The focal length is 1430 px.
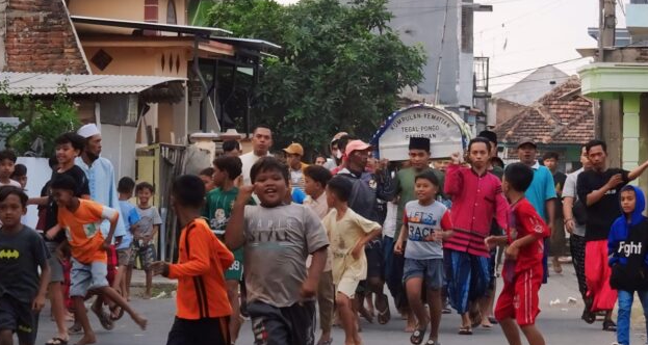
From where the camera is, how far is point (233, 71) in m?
29.7

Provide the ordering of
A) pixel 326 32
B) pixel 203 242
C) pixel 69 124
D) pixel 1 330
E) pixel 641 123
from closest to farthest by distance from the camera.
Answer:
1. pixel 203 242
2. pixel 1 330
3. pixel 69 124
4. pixel 641 123
5. pixel 326 32

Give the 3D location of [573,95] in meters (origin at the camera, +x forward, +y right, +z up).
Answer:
(41.35, 7.24, 2.25)

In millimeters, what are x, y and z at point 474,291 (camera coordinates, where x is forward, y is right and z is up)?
(14170, 1498, -1183)

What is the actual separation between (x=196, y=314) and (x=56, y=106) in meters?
10.4

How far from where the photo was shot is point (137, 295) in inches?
716

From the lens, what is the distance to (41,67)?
25826 mm

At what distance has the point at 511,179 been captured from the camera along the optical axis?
35.1 ft

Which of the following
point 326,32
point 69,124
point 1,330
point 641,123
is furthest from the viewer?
point 326,32

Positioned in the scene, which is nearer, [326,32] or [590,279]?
[590,279]

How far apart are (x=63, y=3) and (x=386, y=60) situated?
14.7 meters

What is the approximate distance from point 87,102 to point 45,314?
568 cm

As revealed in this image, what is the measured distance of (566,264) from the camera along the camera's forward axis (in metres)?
24.9

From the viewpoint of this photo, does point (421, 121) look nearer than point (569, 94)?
Yes

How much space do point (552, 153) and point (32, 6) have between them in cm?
1019

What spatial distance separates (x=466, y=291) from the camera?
14.0 meters

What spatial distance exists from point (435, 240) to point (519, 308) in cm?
281

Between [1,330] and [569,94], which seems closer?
[1,330]

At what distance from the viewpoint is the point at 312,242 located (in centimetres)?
866

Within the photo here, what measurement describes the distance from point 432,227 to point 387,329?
5.76 ft

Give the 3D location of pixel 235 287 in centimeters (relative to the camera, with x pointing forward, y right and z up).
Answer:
(1195, -74, -96)

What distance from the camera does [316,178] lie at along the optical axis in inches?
507

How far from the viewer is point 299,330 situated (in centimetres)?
865
